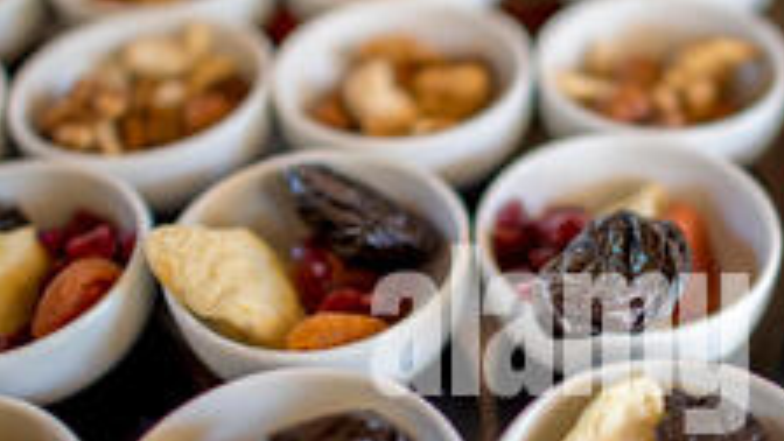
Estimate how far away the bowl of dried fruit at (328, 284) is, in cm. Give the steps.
Edges: (147, 261), (471, 261)
True span ≈ 7.5 cm
Span in the image = 471 - 147 = 324 px
Focal length ≈ 1220 px
Depth = focal length × true span / span in the image = 1220 × 7.5 / 324 = 28.2 cm
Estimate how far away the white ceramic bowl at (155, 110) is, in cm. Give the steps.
Edges: (6, 110), (270, 110)
True span ≈ 7.1 cm
Span in the image = 270 - 6 = 264 px
Depth = focal length × true span / span in the image = 1220 × 7.1 / 264 = 32.8 cm
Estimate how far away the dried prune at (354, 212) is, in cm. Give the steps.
Edges: (283, 176), (436, 260)
True span ≈ 4.1 cm
Span in the image = √((436 - 283)² + (260 - 176)²) = 175 px
Depth = focal length × true span / span in the image = 1220 × 4.1 / 175 = 28.6 cm
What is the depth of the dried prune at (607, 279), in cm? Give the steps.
Edges: (541, 271), (690, 271)
True span ≈ 3.2 cm
Span in the image = 690 - 541 = 149 px
Depth = focal length × true span / span in the image = 1220 × 3.2 / 149 = 26.2 cm
